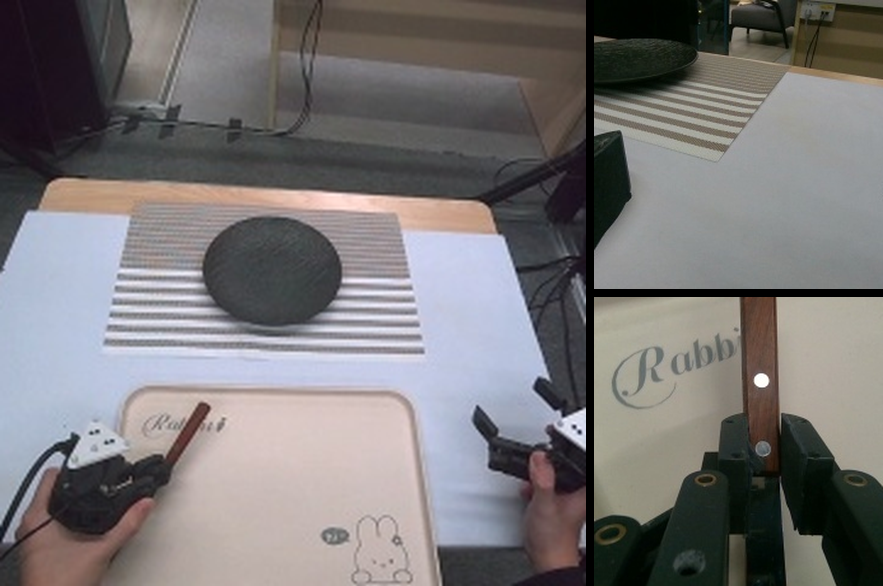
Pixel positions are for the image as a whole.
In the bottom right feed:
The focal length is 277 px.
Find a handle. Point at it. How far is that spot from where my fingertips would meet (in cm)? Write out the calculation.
Where the fingertips would meet: pixel (759, 439), depth ~ 11.2 cm
Handle: pixel (759, 358), depth ~ 10.0 cm
Forward = object depth - fingertip depth = 10.0 - 11.2 = -1.2 cm
Right of the fingertips ~ -0.1 cm
Down from the fingertips ~ -2.9 cm
Distance = sqrt(forward**2 + right**2 + down**2) = sqrt((-1.2)**2 + (-0.1)**2 + (-2.9)**2) = 3.1 cm
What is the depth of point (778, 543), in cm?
8.6
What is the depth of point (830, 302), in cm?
19.3
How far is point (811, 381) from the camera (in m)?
0.160
